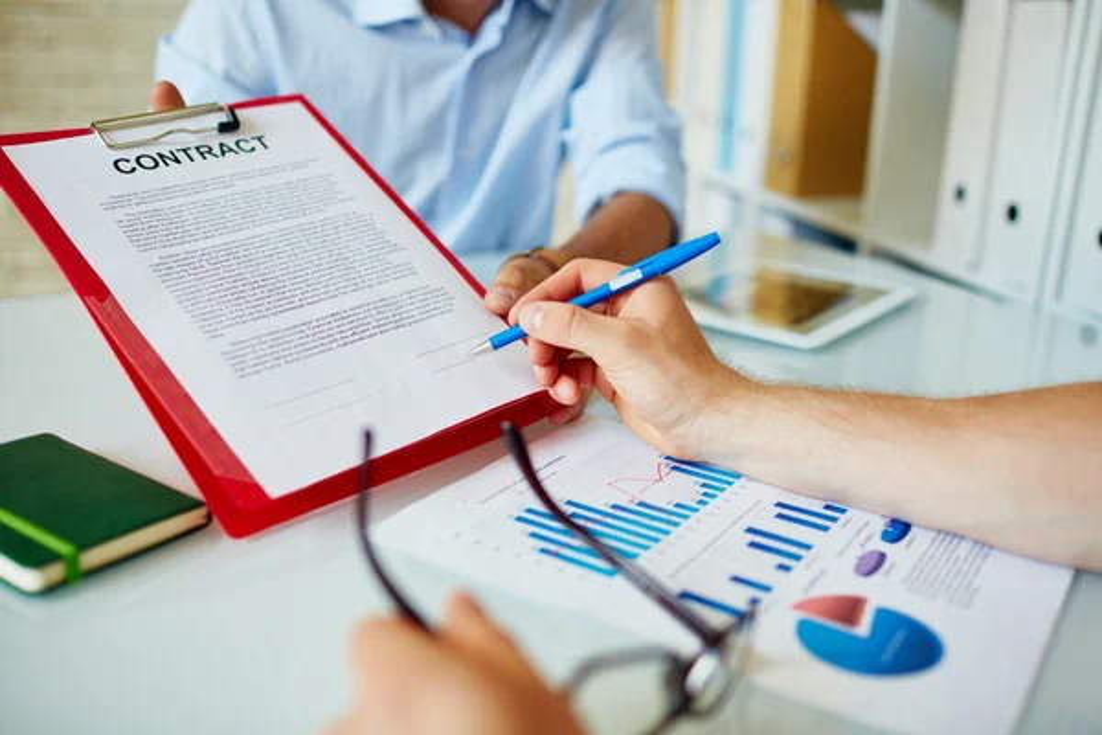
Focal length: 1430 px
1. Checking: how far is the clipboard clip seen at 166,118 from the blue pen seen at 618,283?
Close to 28.8 cm.
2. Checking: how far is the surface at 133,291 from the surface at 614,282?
Close to 26.1 cm.
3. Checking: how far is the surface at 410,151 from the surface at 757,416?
Close to 58.3 cm.
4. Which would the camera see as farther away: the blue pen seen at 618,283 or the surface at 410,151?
Farther: the surface at 410,151
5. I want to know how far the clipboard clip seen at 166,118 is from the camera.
Its depth is about 85.0 cm.
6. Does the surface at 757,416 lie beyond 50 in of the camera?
no
